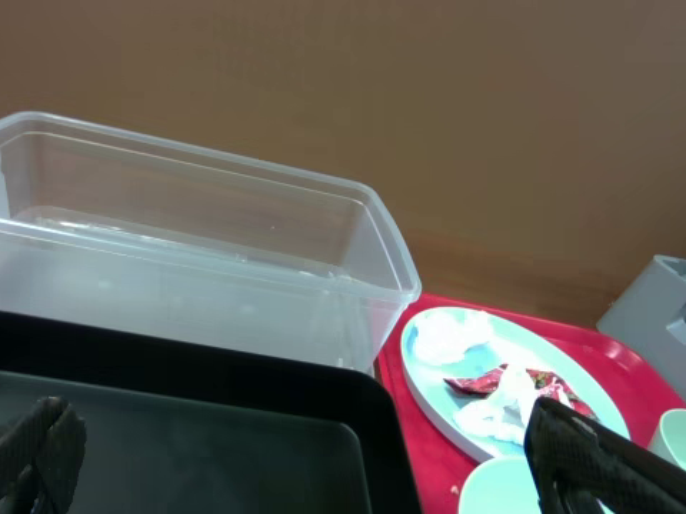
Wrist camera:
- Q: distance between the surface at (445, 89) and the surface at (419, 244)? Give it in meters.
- 0.191 meters
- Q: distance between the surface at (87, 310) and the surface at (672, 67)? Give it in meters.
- 0.679 meters
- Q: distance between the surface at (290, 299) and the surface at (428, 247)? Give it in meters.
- 0.359 meters
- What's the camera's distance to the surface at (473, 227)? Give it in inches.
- 26.0 inches
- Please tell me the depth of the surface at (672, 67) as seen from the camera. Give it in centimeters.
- 58.1 centimeters
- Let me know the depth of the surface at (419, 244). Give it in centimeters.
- 60.7 centimeters
